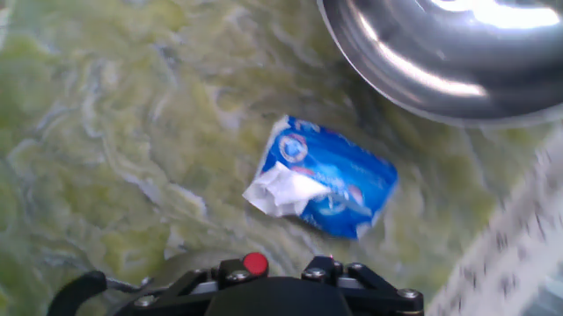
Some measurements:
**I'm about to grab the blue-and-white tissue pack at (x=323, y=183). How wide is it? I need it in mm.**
Best guess: 140mm.

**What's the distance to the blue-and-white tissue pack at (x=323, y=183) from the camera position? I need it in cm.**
It's 42.8cm away.

